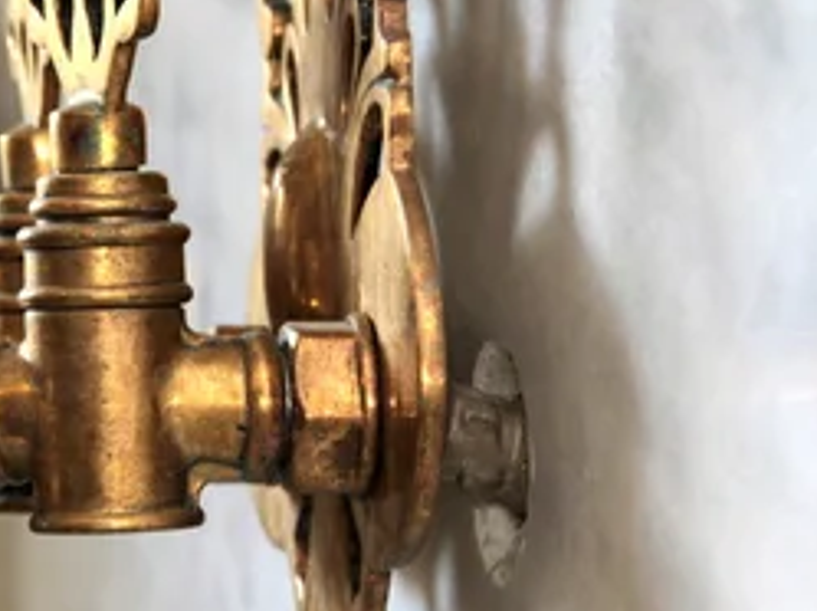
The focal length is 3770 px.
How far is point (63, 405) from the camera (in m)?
0.611
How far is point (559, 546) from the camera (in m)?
0.581
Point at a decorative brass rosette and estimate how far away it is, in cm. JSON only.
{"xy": [352, 208], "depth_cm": 62.3}
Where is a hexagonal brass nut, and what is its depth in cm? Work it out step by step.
Position in the image: (329, 405)
Endpoints: (329, 323), (333, 491)
Apparent size = sqrt((333 - 329)^2 + (491 - 323)^2) = 168 px
Physical size: about 2.7 cm
Distance = focal length * physical size / apparent size = 3770 * 2.7 / 168 = 60.6 cm
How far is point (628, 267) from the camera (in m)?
0.555
